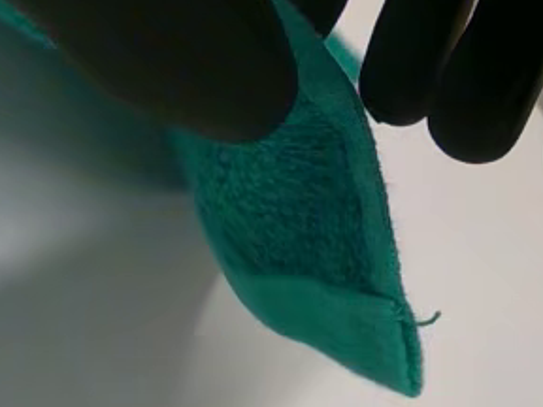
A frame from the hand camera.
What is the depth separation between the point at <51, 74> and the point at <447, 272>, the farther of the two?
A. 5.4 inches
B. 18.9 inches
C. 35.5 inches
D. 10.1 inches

A

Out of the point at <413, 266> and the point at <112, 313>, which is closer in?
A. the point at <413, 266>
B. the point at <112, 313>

B

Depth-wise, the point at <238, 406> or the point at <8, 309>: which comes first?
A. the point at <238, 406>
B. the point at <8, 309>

B

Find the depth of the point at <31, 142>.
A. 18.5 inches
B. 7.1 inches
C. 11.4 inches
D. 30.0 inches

C

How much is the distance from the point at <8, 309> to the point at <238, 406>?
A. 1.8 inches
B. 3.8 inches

B

